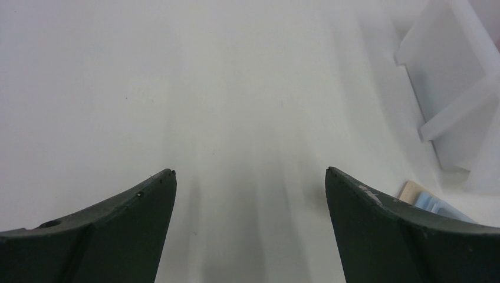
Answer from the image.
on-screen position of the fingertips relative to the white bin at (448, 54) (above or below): Below
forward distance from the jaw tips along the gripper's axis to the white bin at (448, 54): 9.9 centimetres
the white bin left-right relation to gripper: Right
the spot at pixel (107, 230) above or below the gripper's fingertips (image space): Below
